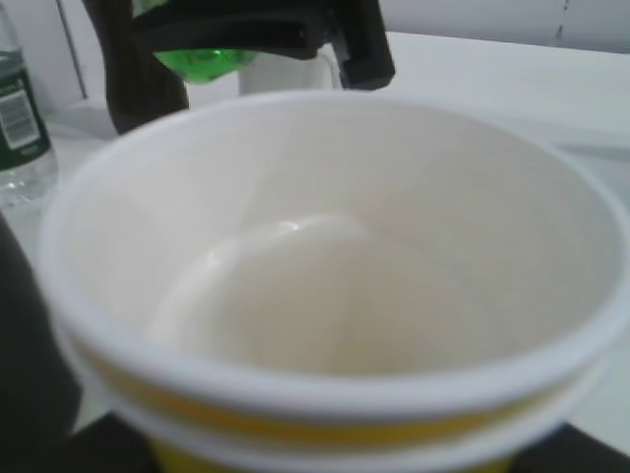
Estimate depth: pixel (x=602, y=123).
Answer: Along the camera's viewing axis, pixel (x=602, y=123) is 39 centimeters out.
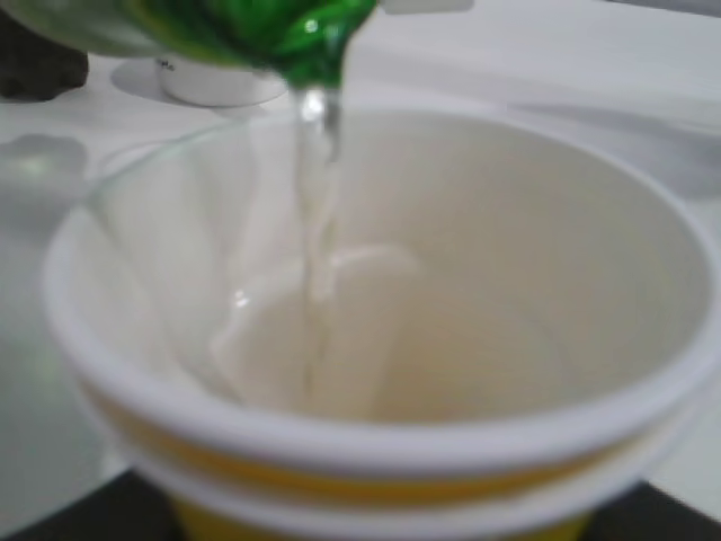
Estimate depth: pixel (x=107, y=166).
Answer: Along the camera's viewing axis, pixel (x=107, y=166) is 27 centimeters out.
